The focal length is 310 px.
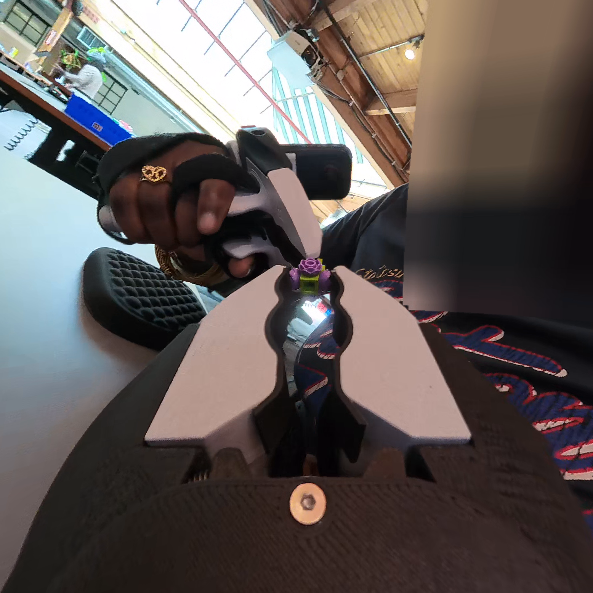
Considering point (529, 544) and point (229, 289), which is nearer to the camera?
point (529, 544)

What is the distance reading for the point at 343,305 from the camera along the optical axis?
0.330 feet

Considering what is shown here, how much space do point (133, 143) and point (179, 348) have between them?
165mm

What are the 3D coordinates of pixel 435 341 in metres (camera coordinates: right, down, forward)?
(0.039, 0.013, 0.085)

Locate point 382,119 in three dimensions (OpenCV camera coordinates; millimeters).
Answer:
(1239, -2560, 4345)

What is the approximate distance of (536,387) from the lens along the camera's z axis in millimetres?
206

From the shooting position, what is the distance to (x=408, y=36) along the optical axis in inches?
122.04

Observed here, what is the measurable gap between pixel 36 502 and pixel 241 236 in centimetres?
15.0

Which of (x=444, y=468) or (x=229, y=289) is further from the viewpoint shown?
(x=229, y=289)

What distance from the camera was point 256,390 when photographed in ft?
0.241

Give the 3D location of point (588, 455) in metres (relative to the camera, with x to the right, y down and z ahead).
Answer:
(0.170, 0.092, 0.172)

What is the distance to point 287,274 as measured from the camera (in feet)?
0.406

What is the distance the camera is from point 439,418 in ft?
0.214

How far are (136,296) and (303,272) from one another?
22.2 centimetres

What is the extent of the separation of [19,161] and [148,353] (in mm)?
506

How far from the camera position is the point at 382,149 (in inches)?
180.77

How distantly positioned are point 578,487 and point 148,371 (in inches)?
9.07

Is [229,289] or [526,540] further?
[229,289]

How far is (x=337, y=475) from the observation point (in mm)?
244

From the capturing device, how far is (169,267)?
260 millimetres

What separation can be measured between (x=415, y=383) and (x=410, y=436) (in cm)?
1.5
